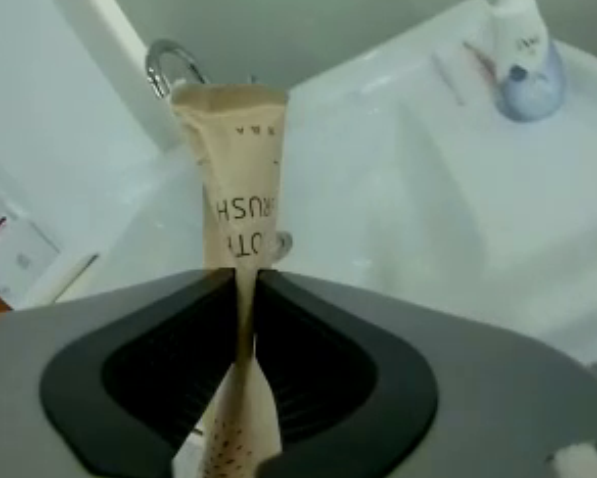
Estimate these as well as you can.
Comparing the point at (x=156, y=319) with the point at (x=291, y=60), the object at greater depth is the point at (x=291, y=60).
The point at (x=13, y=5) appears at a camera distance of 411mm.
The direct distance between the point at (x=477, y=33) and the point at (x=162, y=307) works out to 584mm.
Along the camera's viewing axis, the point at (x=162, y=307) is 85mm out.
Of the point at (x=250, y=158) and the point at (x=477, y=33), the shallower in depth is the point at (x=250, y=158).
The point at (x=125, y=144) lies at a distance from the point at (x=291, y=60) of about 476mm.
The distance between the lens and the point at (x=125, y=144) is 690mm.
